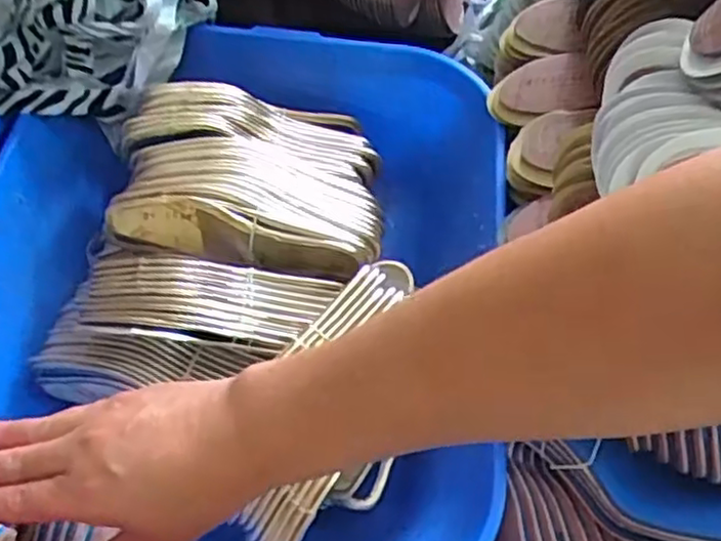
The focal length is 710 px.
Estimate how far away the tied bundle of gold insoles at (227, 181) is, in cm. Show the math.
Edge pixels: (122, 150), (377, 203)
Physical size ≈ 27.7 cm
Size in the image = √((377 − 122)² + (203 − 150)²) = 260 px
Distance = focal length × physical size / size in the image = 710 × 27.7 / 260 = 75.6 cm
